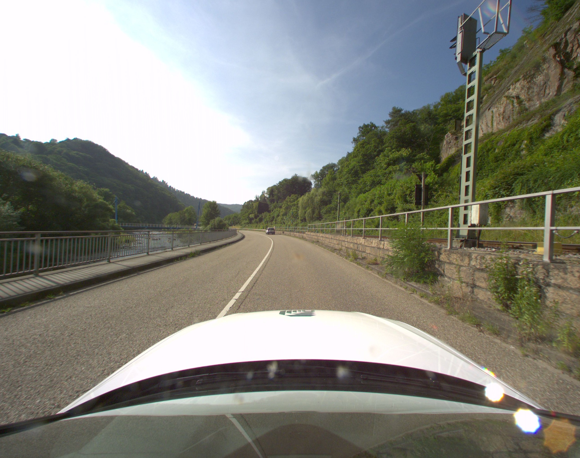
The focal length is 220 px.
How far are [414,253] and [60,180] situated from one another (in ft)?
220

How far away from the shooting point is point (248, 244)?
21.7 m

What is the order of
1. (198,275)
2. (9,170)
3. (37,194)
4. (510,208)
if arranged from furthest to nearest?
(37,194) → (9,170) → (510,208) → (198,275)

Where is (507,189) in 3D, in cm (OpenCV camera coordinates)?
(1218, -217, 1238)

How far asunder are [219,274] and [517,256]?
7.18 meters

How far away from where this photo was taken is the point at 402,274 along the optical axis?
19.6 ft

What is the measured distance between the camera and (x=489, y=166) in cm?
2269

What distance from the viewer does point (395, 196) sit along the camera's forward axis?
28.1 m

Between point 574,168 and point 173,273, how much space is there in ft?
55.7

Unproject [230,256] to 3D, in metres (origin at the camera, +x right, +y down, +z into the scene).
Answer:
(-3.56, 1.58, 12.21)

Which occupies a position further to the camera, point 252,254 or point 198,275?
point 252,254

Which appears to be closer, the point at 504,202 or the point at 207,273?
the point at 207,273

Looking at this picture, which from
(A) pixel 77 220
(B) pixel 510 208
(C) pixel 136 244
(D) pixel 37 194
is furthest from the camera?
(A) pixel 77 220

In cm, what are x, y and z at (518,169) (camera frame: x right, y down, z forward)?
(1233, -314, 1191)

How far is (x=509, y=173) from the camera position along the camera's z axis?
1256 cm

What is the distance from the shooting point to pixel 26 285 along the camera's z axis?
4.91m

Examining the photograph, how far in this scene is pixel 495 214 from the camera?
13.3 metres

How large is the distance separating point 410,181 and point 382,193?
233 inches

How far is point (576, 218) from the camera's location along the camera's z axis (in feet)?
31.2

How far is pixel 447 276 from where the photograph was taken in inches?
196

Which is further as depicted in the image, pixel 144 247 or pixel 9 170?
pixel 9 170

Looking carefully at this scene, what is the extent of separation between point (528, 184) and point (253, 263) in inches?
577

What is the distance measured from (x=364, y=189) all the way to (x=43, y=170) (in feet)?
199
